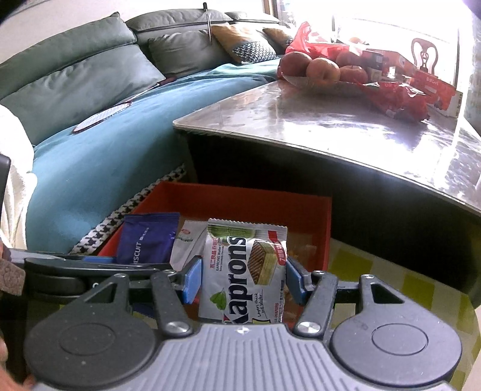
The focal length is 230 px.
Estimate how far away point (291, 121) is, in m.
0.308
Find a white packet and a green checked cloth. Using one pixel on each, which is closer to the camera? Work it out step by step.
White packet: at (244, 257), depth ≈ 12.5 cm
Green checked cloth: at (349, 262), depth ≈ 28.2 cm
Depths: 12.5 < 28.2
Closer: white packet
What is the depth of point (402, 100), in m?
0.301
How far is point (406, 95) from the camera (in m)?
0.289
